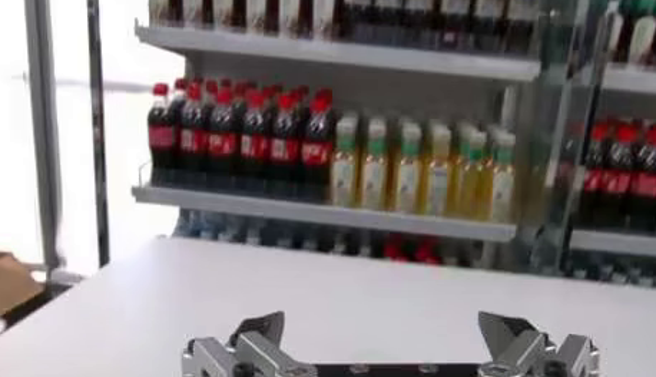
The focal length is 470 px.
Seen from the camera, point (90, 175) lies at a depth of 73.4 in.
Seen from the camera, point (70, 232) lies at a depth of 76.6 in.
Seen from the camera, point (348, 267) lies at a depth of 22.6 in.
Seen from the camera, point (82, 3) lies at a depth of 68.2 in.
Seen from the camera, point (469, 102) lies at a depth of 52.7 in.
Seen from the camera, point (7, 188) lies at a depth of 76.1 in.
